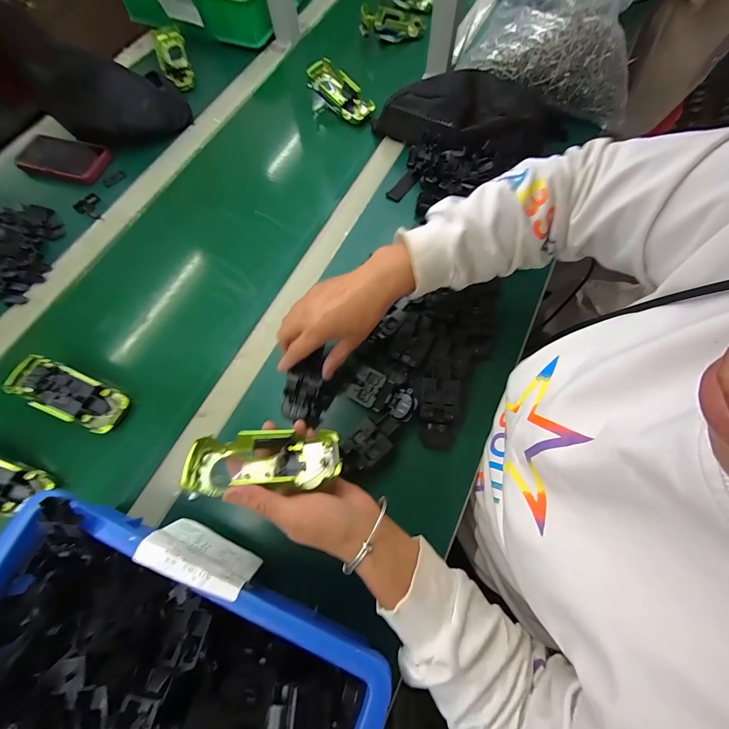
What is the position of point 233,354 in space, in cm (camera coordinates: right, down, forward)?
(-18.9, -1.5, 44.9)

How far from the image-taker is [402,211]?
50.7cm

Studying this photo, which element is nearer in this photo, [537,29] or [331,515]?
[331,515]

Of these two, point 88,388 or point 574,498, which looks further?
point 88,388

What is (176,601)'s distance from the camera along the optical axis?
0.291m

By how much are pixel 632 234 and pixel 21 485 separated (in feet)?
2.219

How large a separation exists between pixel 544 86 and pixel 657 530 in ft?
2.182

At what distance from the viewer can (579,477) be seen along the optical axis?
19.5cm

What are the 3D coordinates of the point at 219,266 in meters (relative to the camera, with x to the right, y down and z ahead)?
(-0.226, -0.154, 0.487)

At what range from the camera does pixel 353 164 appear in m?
0.644

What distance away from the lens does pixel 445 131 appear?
491 millimetres

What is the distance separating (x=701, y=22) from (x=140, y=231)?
1245 mm

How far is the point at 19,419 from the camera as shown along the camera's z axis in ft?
1.352

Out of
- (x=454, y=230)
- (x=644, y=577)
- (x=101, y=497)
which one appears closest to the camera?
(x=644, y=577)

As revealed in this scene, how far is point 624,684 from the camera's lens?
14.8cm

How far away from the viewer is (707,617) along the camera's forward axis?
5.27 inches

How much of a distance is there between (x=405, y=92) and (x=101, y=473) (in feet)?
2.282

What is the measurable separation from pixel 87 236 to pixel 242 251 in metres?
0.253

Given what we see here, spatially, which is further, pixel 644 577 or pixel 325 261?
pixel 325 261

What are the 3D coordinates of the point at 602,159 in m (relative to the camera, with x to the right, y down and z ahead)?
(0.200, -0.171, 0.261)

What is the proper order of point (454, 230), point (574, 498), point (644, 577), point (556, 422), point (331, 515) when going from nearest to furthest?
point (644, 577)
point (574, 498)
point (556, 422)
point (331, 515)
point (454, 230)

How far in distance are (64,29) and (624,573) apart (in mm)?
1793

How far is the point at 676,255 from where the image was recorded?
0.219 m
